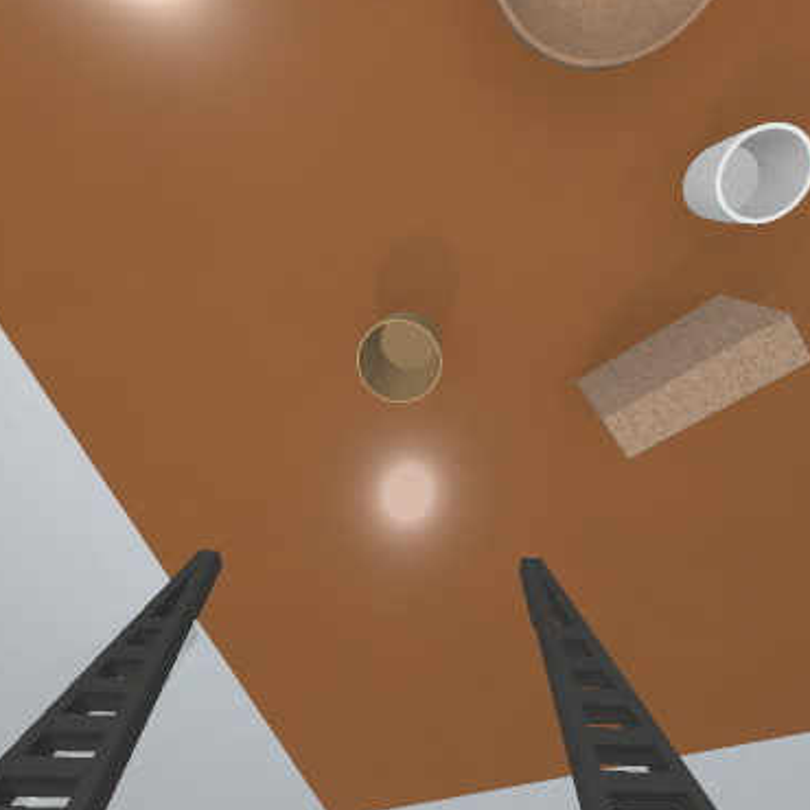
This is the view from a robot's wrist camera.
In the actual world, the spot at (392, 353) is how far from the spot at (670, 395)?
17 centimeters
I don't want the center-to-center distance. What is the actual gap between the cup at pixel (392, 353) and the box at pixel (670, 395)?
9 centimeters
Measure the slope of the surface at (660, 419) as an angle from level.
0°
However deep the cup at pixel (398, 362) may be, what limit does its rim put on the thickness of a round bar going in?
5 centimeters
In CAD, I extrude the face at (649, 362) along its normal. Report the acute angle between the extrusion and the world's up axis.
90°
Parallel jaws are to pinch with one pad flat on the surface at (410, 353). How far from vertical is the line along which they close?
0°
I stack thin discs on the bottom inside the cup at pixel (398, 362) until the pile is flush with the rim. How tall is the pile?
5 centimeters
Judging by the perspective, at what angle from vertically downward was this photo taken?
20°
